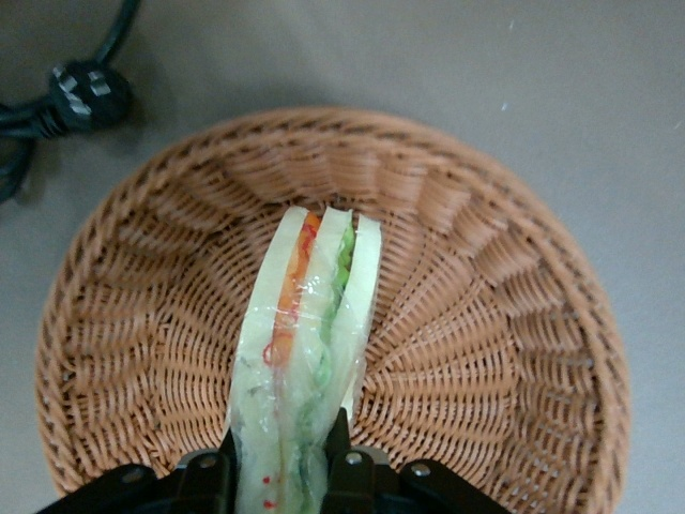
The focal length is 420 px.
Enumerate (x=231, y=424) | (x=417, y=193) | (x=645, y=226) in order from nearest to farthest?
(x=231, y=424)
(x=417, y=193)
(x=645, y=226)

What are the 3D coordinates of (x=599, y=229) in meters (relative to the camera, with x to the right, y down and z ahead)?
(0.142, -0.018, 0.230)

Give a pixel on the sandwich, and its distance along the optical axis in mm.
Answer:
(310, 343), 149 mm

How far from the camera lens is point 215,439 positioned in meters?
0.249

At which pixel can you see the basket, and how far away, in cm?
(127,320), 23.4 cm

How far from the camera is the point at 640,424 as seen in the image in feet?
0.786

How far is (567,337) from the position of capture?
0.638ft

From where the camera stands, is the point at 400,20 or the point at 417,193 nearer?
the point at 417,193

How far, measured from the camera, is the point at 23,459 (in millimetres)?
284

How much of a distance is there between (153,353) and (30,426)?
11.8 cm

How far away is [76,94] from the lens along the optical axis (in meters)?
0.219

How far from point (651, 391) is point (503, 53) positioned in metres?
0.209

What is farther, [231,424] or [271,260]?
[271,260]

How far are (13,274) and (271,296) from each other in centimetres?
21.9

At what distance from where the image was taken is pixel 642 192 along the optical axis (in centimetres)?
22.5

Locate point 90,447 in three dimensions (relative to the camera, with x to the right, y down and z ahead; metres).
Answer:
(-0.139, 0.101, 0.225)

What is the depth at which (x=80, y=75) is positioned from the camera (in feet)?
0.715

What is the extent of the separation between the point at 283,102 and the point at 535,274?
0.542 feet

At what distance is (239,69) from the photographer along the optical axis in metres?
0.239
